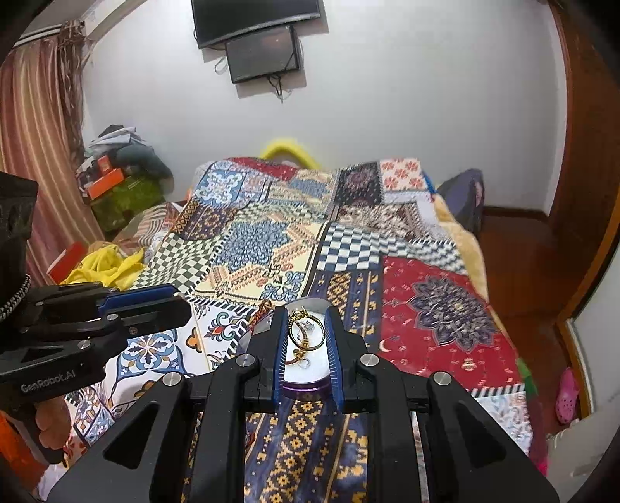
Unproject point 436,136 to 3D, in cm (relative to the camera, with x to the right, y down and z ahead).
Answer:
(79.3, -70.7, 112.2)

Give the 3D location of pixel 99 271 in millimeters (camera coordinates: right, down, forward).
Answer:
(-616, 46, 529)

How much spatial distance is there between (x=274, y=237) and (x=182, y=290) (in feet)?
0.555

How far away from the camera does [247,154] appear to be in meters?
1.418

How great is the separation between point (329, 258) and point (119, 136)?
1801mm

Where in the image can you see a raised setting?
[306,335]

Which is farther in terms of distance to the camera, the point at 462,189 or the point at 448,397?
the point at 462,189

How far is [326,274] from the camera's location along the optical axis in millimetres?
316

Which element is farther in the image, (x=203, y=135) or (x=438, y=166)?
(x=203, y=135)

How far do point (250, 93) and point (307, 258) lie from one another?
4.282ft

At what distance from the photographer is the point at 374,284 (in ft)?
0.905

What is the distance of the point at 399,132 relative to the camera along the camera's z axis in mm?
1166

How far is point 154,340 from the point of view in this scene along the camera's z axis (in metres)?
0.239

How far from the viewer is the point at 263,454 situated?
143 mm

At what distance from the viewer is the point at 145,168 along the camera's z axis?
1.376 meters

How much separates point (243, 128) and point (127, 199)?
0.932 meters

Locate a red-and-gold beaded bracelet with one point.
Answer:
(260, 312)

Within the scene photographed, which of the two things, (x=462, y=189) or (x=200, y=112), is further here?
(x=200, y=112)

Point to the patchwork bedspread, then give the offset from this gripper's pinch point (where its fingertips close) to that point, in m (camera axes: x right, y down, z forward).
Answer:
[438,310], offset (0.146, 0.022, 0.095)

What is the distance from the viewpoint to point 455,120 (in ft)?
3.361
